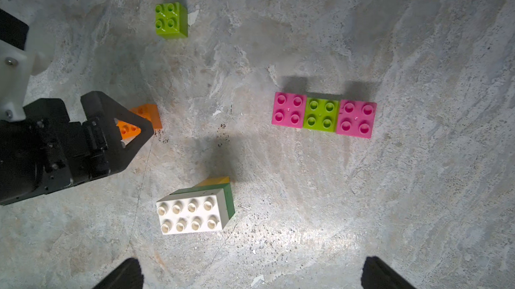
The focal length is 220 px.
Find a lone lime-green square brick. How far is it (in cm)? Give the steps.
Position in the image: (171, 20)
Edge pixels: (155, 21), (188, 19)
Apparent size = sqrt((188 - 155)^2 + (21 - 19)^2) = 33 px
True size ≈ 3.7 cm
Depth = focal length * true size / apparent size = 220 * 3.7 / 33 = 24.7 cm
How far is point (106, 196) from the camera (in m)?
0.318
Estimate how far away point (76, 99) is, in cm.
32.2
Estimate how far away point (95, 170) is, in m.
0.184
